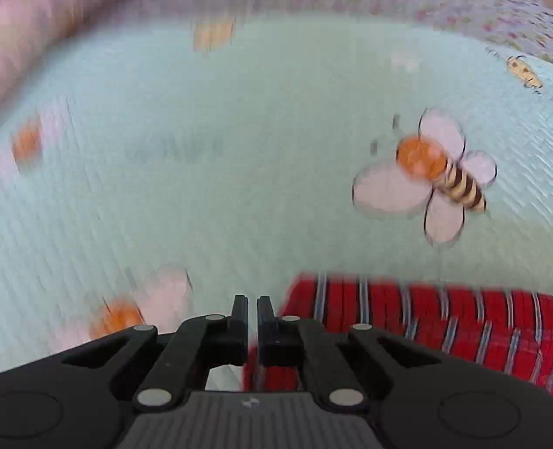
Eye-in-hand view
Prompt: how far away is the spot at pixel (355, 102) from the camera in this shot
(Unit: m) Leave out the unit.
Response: 0.362

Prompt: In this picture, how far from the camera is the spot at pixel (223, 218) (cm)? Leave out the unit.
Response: 27.9

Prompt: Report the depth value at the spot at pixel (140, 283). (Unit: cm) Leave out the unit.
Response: 24.8

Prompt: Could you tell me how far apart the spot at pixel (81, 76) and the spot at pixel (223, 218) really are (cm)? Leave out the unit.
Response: 45.4

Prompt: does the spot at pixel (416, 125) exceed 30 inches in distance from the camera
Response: no

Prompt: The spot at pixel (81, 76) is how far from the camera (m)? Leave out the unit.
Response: 0.477

